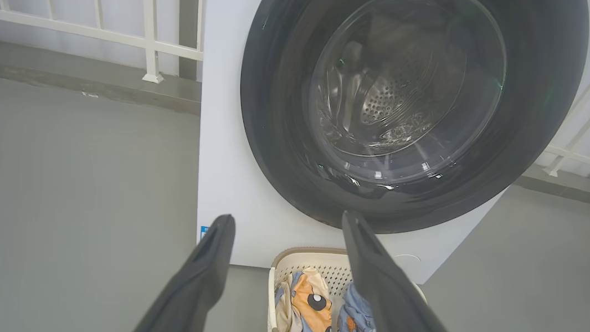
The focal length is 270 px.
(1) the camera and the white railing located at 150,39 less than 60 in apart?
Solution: Yes.
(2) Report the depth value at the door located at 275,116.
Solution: 15.0 in.
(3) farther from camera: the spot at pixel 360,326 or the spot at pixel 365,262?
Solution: The spot at pixel 360,326.
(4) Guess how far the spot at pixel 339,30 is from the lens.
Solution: 14.0 in.
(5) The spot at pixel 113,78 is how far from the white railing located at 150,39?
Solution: 9.7 in.
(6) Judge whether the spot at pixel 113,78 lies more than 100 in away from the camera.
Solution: No.
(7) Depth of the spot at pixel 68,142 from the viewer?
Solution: 33.4 in.
